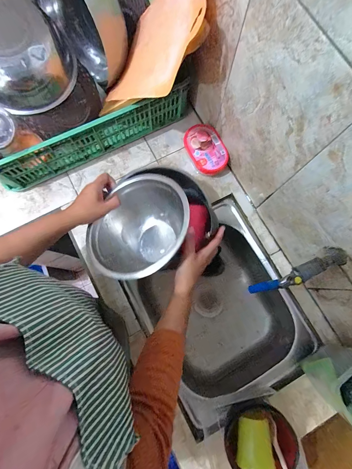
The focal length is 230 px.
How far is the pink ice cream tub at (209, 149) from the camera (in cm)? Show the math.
Edges: (193, 125), (219, 173)
True span ~ 15.6 cm
Span in pixels = sqrt((219 - 193)**2 + (173 - 125)**2) = 55 px
Distance from the camera = focal length * true span / span in pixels = 230 * 15.6 / 55 = 65.2 cm
